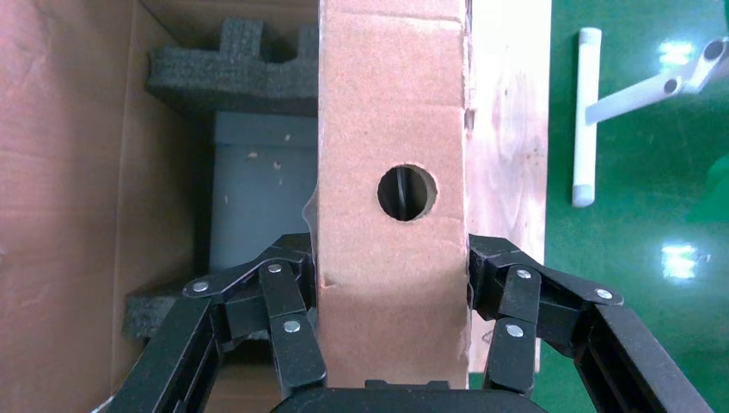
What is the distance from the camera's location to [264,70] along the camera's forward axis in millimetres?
399

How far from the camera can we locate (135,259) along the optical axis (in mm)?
406

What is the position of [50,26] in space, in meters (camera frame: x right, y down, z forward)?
(-0.244, -0.142, 0.287)

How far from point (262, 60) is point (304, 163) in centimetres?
12.8

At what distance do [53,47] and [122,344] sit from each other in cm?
28.9

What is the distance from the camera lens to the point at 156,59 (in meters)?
0.39

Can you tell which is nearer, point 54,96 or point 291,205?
point 54,96

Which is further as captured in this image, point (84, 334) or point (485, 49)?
point (485, 49)

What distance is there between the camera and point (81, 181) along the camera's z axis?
32.5 centimetres

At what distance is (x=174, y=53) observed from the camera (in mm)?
393

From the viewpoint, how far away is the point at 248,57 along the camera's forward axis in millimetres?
397

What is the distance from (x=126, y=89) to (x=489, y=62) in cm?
42.1

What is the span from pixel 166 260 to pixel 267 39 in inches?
11.53

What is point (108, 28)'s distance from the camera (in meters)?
0.34

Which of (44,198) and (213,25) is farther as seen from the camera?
(213,25)

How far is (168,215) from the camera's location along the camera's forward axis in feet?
1.51

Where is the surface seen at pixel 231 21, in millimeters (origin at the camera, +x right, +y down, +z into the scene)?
(-147, -205, 404)

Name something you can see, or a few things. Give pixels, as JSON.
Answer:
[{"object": "box", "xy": [391, 130]}]
